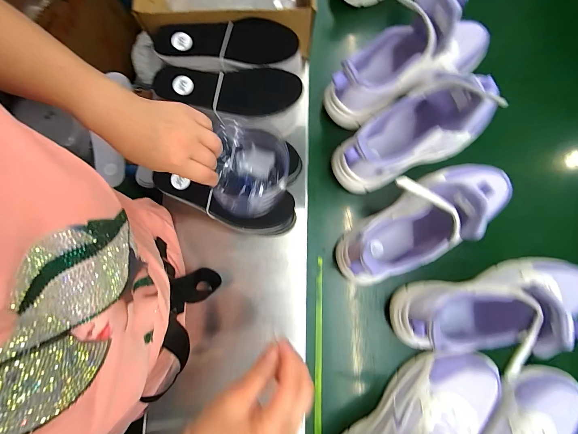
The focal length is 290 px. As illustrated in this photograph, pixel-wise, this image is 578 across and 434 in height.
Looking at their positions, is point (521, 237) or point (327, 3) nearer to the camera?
point (327, 3)

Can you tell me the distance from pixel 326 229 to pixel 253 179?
6.53 inches

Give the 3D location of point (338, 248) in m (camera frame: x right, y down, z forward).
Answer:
(0.080, 0.052, 0.475)

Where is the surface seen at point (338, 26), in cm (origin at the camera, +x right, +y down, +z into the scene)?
(11.0, -42.1, 64.2)

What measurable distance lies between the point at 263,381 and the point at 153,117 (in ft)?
0.826

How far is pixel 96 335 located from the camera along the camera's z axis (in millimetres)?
192

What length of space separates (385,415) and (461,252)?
787 millimetres

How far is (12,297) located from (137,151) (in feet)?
0.527

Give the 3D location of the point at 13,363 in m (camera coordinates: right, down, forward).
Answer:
(-0.138, 0.074, 0.146)

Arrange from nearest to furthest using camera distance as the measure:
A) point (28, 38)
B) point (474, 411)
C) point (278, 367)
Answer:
point (278, 367) < point (28, 38) < point (474, 411)

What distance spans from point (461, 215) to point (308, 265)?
236 mm

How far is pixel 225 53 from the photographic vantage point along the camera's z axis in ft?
1.388

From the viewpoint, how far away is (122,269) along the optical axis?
0.211 metres

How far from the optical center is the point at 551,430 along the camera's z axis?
1.249 feet

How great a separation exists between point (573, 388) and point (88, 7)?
1580 mm

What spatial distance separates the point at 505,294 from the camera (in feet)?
1.185

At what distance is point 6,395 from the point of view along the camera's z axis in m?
0.142

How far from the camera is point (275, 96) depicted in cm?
42.1

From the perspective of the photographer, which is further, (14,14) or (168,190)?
(168,190)

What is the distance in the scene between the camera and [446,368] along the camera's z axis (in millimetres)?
420

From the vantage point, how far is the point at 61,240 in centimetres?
17.9

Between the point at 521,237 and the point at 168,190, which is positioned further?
the point at 521,237

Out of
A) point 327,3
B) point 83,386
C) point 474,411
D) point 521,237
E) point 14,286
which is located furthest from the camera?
point 521,237
